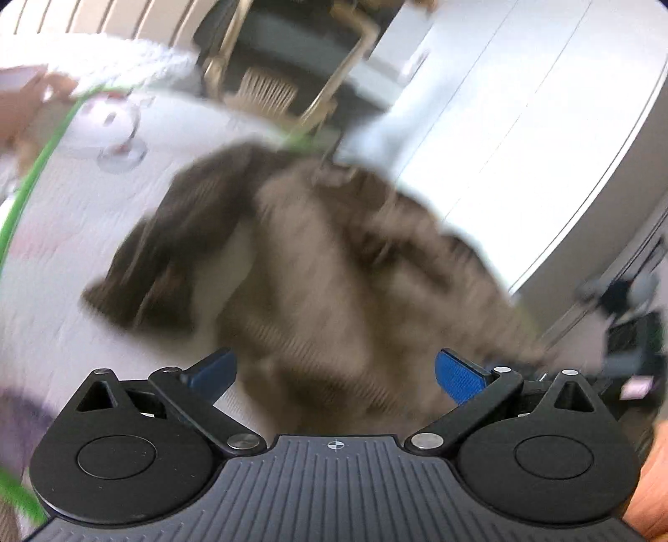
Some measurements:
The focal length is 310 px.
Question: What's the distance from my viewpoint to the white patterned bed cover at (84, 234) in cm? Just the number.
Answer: 18.1

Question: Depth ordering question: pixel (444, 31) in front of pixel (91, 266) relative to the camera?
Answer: no

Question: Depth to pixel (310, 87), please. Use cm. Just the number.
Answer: 94.5

